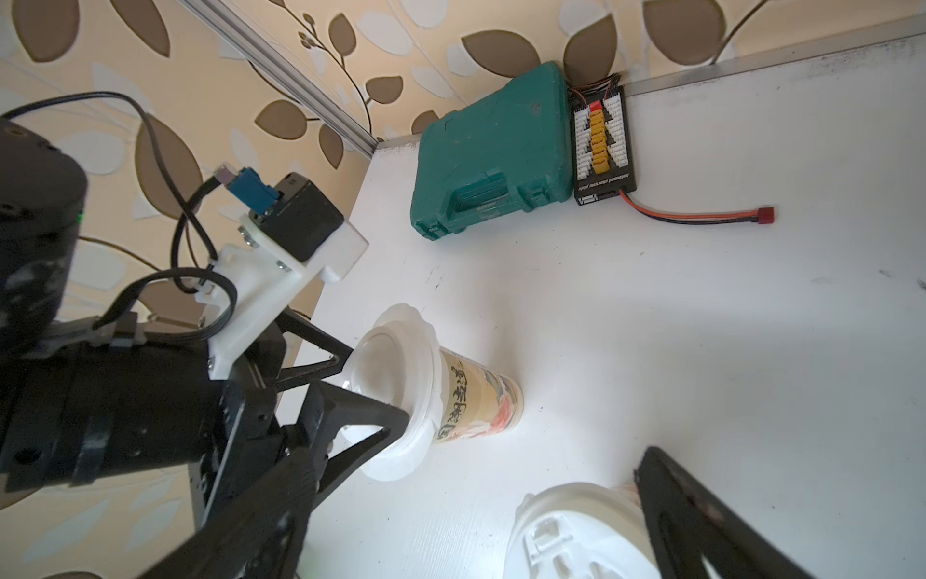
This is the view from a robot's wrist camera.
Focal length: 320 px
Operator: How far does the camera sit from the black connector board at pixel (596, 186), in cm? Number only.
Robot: 38.8
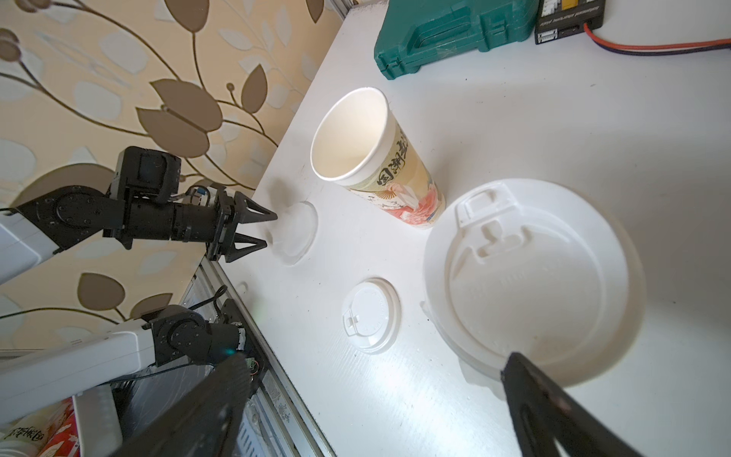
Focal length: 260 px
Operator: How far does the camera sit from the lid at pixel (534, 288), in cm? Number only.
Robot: 10.8
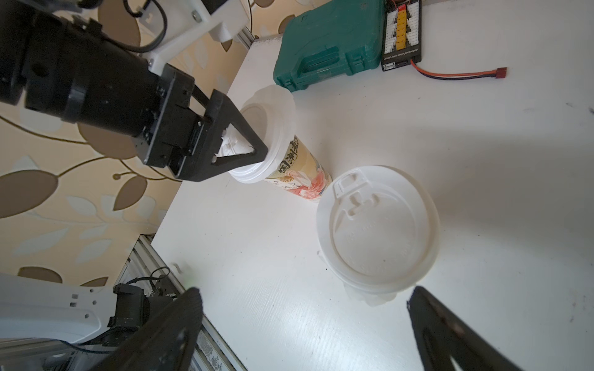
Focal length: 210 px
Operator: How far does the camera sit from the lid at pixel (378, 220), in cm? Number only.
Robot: 14.9
